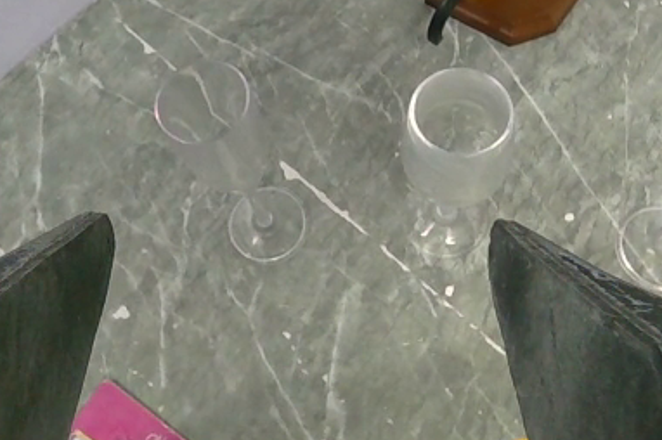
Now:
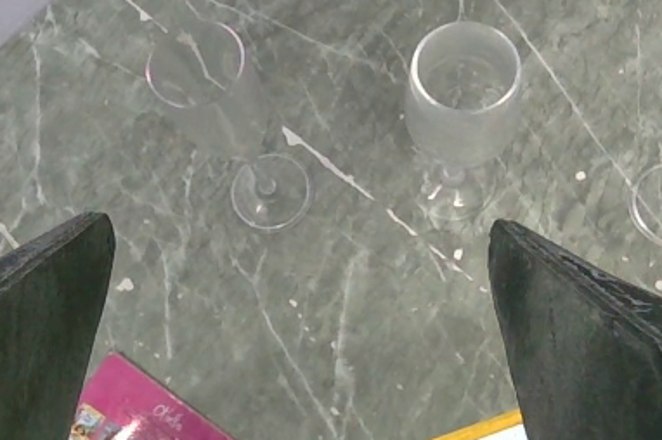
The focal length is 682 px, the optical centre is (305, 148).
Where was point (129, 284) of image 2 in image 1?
[125, 313]
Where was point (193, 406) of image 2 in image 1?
[185, 435]
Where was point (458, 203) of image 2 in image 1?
[450, 241]
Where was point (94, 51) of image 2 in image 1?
[98, 81]
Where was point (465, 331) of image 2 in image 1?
[455, 367]
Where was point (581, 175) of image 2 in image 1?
[570, 217]
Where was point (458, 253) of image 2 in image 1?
[449, 290]
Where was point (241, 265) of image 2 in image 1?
[237, 297]
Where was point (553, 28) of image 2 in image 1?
[545, 73]
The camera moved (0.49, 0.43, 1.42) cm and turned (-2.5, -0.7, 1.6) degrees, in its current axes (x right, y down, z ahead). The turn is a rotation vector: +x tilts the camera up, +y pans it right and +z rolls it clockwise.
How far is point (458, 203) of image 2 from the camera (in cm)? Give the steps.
Match in image 1: (450, 241)
Lens distortion: small
Corrected for the turn = (450, 241) rotated by (2.5, 0.7, -1.6) degrees = (460, 207)
Shift in y = 207 - 203 = 4 px, too small to triangulate
Estimated depth ≈ 52.3 cm
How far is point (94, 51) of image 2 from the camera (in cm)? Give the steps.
Match in image 1: (98, 81)
Lens distortion: small
Corrected for the turn = (98, 81) rotated by (2.5, 0.7, -1.6) degrees = (104, 57)
Shift in x = 104 - 94 = 10 px
Pixels from centre = 104 - 305 = -201 px
Depth = (focal length * move right - pixels from centre * move ahead) / shift = (682 * 0.49 - (-201) * 1.42) / 10 = (334.18 - (-285.42)) / 10 = 619.6 / 10 = 62.0 cm
